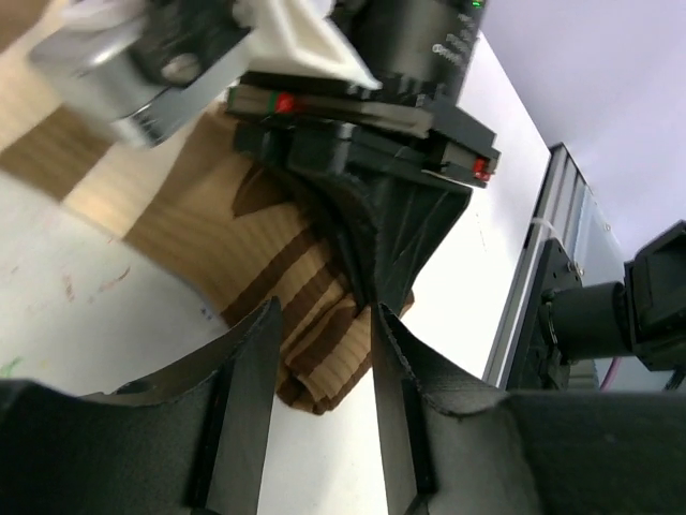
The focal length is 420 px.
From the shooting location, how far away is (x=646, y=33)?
438mm

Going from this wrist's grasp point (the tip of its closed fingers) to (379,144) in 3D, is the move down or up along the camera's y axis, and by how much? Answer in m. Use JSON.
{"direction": "up", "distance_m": 0.054}

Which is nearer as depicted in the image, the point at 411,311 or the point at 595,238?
the point at 411,311

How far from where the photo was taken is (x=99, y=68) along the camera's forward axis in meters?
0.083

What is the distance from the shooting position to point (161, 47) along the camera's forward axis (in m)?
0.086

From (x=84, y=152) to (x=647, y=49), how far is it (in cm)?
54.7

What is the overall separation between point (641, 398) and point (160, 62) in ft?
0.321

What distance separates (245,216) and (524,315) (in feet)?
0.869

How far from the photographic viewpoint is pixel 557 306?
358mm

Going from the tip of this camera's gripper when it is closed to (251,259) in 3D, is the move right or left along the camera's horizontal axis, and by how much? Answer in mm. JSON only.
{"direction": "left", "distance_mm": 35}

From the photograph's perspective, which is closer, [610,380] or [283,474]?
[283,474]

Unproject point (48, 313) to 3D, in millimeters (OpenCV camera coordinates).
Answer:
(-101, 19, 143)

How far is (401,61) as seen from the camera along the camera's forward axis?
0.139m

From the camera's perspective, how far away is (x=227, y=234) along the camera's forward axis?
0.613 ft

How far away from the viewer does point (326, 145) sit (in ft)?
0.405

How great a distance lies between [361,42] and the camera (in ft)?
0.463

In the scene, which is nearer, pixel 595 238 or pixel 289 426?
pixel 289 426

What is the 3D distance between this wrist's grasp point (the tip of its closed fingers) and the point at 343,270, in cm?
6.0

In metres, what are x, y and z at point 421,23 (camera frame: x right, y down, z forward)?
(0.026, -0.078, 0.137)

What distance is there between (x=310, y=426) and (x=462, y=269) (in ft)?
0.584

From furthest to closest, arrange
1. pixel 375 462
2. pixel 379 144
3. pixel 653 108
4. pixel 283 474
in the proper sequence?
pixel 653 108 → pixel 375 462 → pixel 283 474 → pixel 379 144

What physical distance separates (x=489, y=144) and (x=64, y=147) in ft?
0.544

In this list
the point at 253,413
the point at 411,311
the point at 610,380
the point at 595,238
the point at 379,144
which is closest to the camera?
the point at 253,413

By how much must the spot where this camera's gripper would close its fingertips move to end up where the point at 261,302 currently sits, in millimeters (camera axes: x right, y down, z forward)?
(-31, 2, 45)

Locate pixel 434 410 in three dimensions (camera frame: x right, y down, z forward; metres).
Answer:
(0.011, 0.018, 0.049)

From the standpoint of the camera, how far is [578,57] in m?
0.479

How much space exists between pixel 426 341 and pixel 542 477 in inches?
9.80
